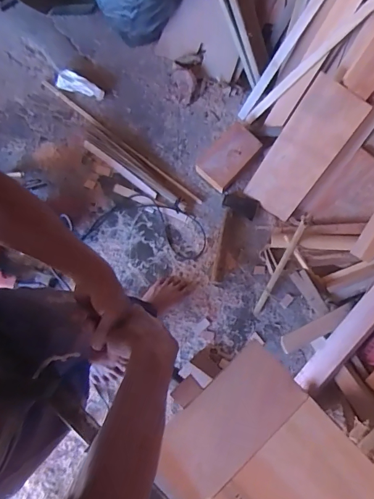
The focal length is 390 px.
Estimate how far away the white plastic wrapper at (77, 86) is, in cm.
137.9
